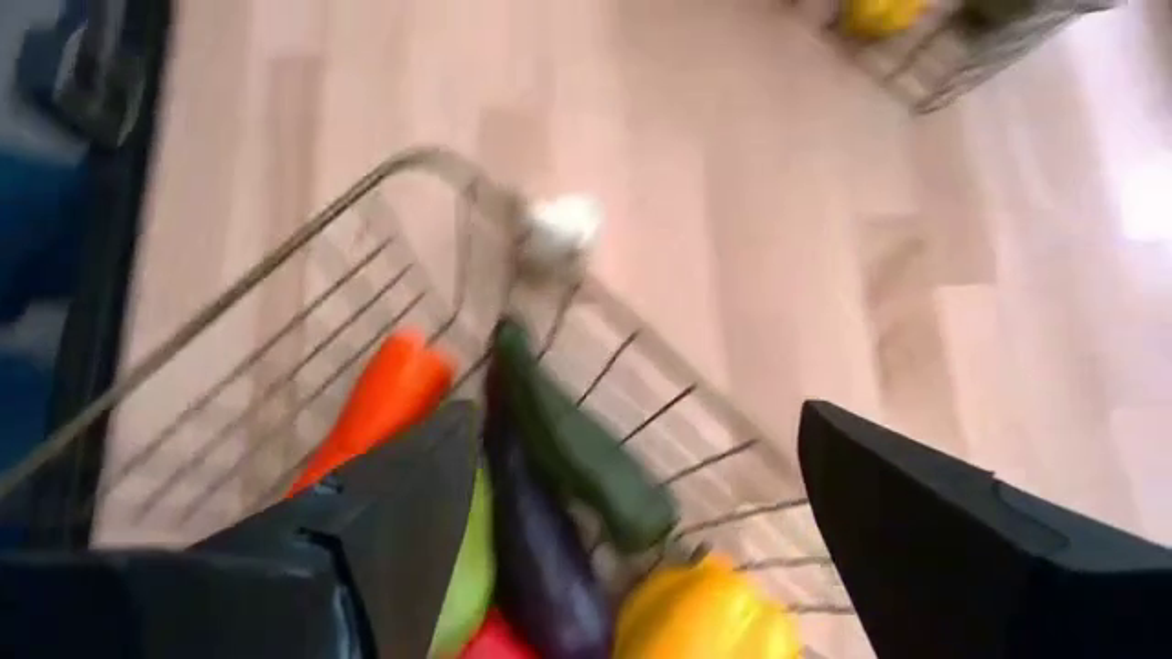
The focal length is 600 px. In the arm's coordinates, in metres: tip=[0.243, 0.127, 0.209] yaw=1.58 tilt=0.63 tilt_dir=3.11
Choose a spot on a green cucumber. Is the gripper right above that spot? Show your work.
Green cucumber: pixel (579, 458)
Going straight down, the gripper lands at: (601, 469)
Offset right in the image: about -0.009 m
Offset up in the image: about 0.004 m
Image right, in the arm's axes = (cos(yaw), sin(yaw)) = (cos(1.58), sin(1.58)) = (-0.009, 1.000)
Image up, in the arm's axes = (-sin(yaw), cos(yaw)) = (-1.000, -0.009)
Move = offset right * image right + offset up * image up = -0.009 * (-0.009, 1.000) + 0.004 * (-1.000, -0.009) = (-0.004, -0.009) m
Target = tip + move = (0.243, 0.127) + (-0.004, -0.009) = (0.239, 0.118) m
Distance to move = sqrt((-0.004)^2 + (-0.009)^2) = 0.010 m
Lined up (within 0.02 m)? 0.010 < 0.02, so yes
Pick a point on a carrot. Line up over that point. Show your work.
Carrot: pixel (405, 381)
Going straight down, the gripper lands at: (601, 469)
Offset right in the image: about -0.094 m
Offset up in the image: about 0.042 m
Image right, in the arm's axes = (cos(yaw), sin(yaw)) = (cos(1.58), sin(1.58)) = (-0.009, 1.000)
Image up, in the arm's axes = (-sin(yaw), cos(yaw)) = (-1.000, -0.009)
Move = offset right * image right + offset up * image up = -0.094 * (-0.009, 1.000) + 0.042 * (-1.000, -0.009) = (-0.041, -0.094) m
Target = tip + move = (0.243, 0.127) + (-0.041, -0.094) = (0.202, 0.033) m
Distance to move = sqrt((-0.041)^2 + (-0.094)^2) = 0.103 m
Lined up before moving (within 0.02 m)? 0.103 >= 0.02, so no
